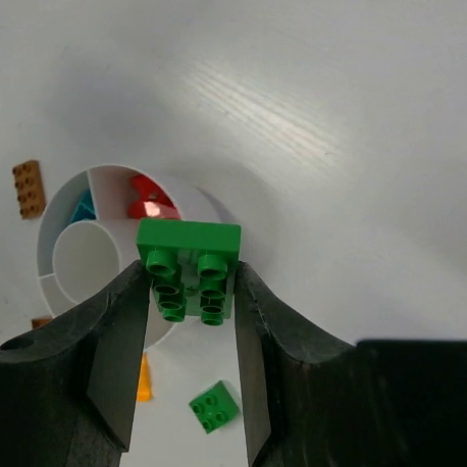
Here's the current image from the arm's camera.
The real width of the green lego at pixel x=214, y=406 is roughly 1.4 inches.
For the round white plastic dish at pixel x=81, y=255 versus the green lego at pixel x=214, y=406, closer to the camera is the round white plastic dish.
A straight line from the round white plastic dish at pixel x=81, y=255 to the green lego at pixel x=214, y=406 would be 7.2 inches long.
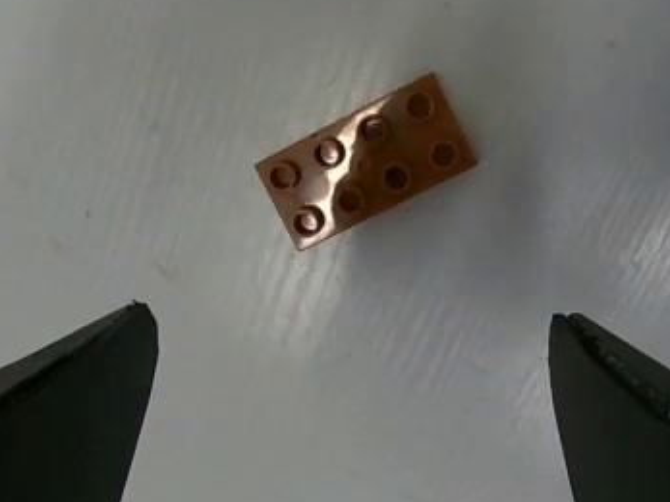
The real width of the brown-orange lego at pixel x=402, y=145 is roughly 1.2 inches.
